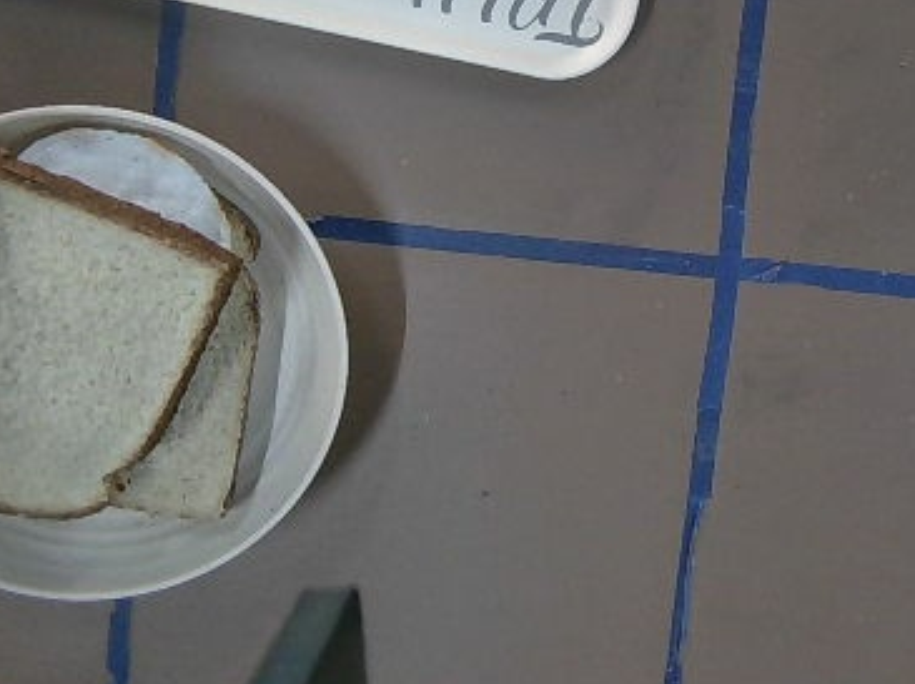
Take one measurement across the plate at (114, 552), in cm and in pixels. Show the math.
True span ~ 20.4 cm
Edge pixels: (82, 106), (82, 600)
Span in pixels = 600 - 106 = 494 px
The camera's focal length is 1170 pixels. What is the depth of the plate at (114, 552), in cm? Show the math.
Distance = focal length * true span / span in pixels = 1170 * 20.4 / 494 = 48.3 cm
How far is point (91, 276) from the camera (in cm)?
45.1
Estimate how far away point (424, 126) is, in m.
0.495
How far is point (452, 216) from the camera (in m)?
0.498
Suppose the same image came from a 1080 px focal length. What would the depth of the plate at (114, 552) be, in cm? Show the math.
Distance = focal length * true span / span in pixels = 1080 * 20.4 / 494 = 44.6 cm
